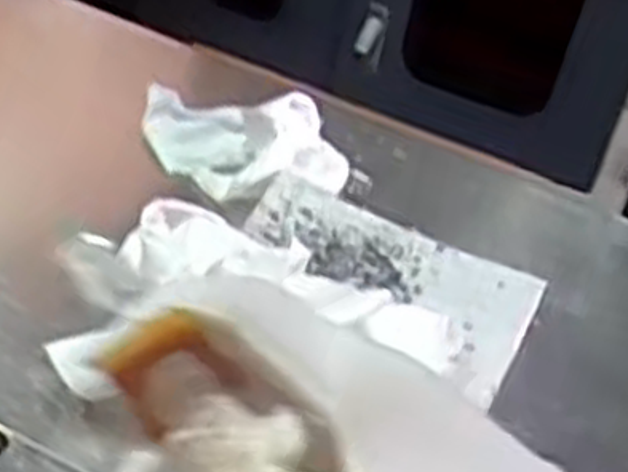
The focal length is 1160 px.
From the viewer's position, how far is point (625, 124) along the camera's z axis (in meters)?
1.766

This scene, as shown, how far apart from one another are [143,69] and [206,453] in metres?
0.426

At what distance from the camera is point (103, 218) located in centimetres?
66.7

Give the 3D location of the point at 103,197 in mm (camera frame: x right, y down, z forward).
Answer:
(-122, -22, 666)

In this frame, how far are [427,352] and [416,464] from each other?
20.5 centimetres

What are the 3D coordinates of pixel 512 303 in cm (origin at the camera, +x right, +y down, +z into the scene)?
(8.6, 3.0, 51.8)

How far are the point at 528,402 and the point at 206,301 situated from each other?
23.9 cm

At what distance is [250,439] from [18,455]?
0.184 m

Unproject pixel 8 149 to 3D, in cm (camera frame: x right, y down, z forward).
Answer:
(-18.0, -5.1, 67.6)

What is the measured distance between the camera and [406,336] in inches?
18.56

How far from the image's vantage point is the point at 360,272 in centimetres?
51.6

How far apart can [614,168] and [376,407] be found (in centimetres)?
147.3

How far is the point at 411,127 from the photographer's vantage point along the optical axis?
185.0 centimetres

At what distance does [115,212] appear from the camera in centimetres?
66.5

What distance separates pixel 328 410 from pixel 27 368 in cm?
21.3

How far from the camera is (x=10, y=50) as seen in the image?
678 millimetres

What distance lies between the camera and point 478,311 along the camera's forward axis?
1.678 ft

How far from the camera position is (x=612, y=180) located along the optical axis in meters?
1.703
